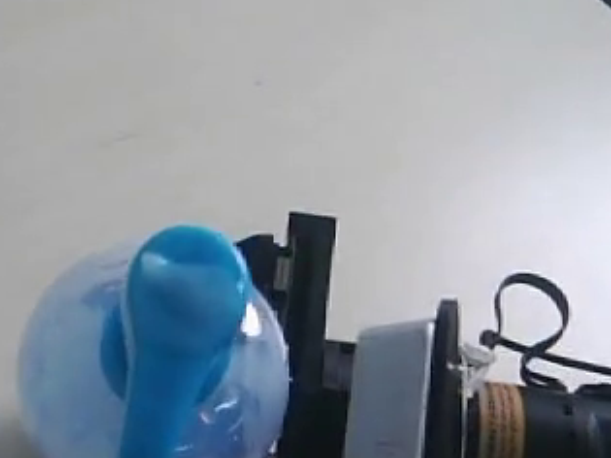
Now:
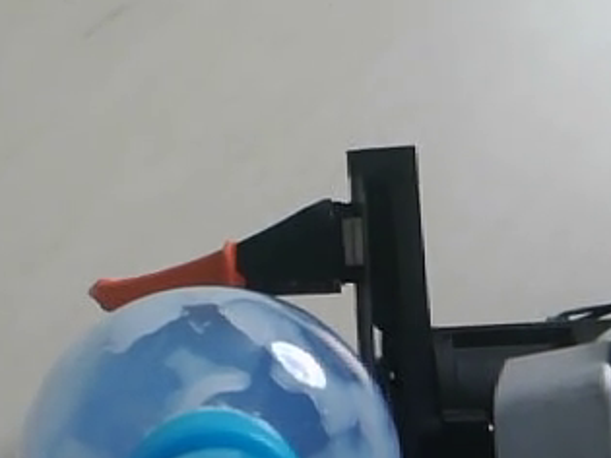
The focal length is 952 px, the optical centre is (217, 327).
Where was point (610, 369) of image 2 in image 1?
[432, 324]
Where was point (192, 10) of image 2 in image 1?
[181, 179]
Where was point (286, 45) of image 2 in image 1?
[245, 218]
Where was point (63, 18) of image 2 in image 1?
[85, 161]
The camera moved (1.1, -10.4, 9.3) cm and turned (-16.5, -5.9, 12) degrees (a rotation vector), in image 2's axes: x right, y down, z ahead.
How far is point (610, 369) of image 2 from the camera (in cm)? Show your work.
Match in image 1: (432, 324)
Lens distortion: small
With the camera's turn undone = (432, 324) rotated by (16.5, 5.9, -12) degrees = (516, -21)
Parallax in y = -21 - 369 = -390 px
Pixels from centre = -21 - 327 = -348 px
Depth = (focal length * move down - pixels from centre * move ahead) / parallax = (952 * (-10.4) - (-348) * 9.3) / (-390) = (-9900.8 - (-3236.4)) / (-390) = -6664.4 / (-390) = 17.1 cm
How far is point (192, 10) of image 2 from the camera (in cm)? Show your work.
Match in image 1: (181, 179)
Lens distortion: small
With the camera's turn undone = (181, 179) rotated by (16.5, 5.9, -12) degrees = (217, -120)
Parallax in y = -120 - 10 = -130 px
Pixels from centre = -120 - 327 = -447 px
Depth = (focal length * move down - pixels from centre * move ahead) / parallax = (952 * (-10.4) - (-447) * 9.3) / (-130) = (-9900.8 - (-4157.1)) / (-130) = -5743.7 / (-130) = 44.2 cm
